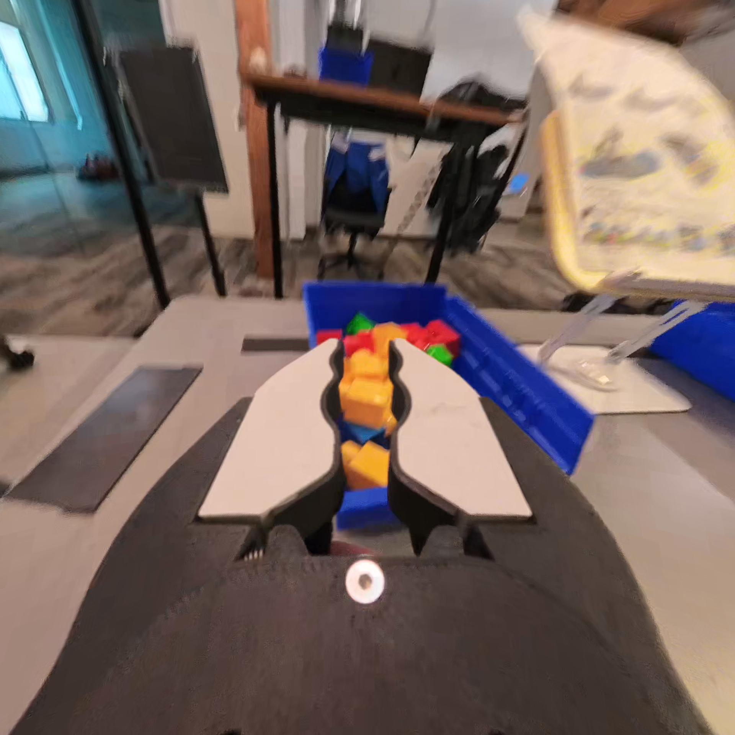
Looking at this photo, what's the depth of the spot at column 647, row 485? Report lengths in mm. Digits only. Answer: 324
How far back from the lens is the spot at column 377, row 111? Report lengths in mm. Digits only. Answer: 1352
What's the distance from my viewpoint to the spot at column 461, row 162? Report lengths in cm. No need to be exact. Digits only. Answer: 174
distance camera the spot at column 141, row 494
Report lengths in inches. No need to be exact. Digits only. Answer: 10
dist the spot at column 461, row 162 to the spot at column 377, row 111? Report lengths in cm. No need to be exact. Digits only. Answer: 63
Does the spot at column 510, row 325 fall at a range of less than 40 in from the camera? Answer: yes
